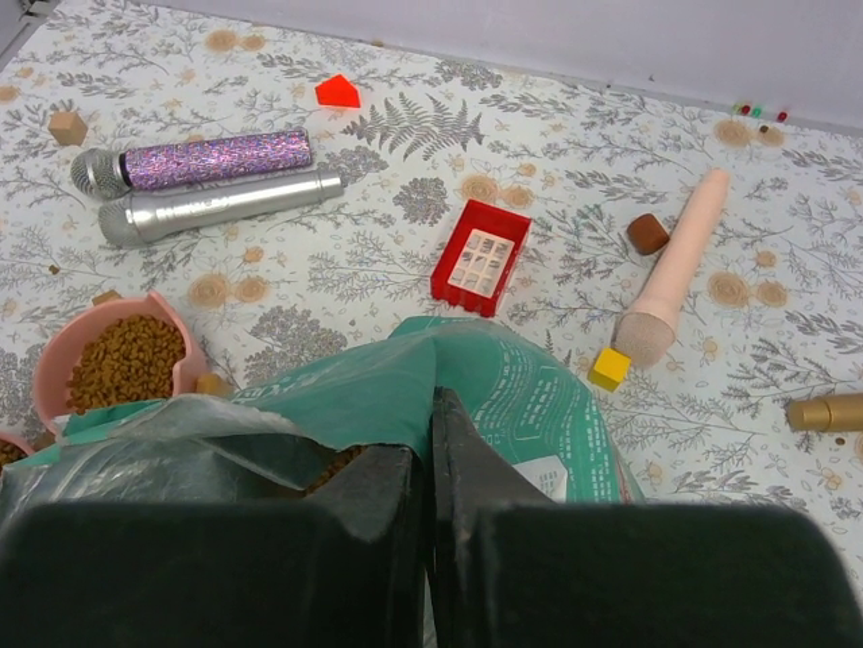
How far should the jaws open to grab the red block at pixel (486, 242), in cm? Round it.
Something like 7 cm.
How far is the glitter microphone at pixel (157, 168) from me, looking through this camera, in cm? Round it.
About 58 cm.
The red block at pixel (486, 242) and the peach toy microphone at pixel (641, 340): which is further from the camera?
I'd go with the red block.
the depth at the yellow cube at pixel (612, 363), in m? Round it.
Somewhere near 0.50 m.
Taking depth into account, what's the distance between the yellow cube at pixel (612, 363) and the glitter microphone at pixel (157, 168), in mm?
475 mm or so.
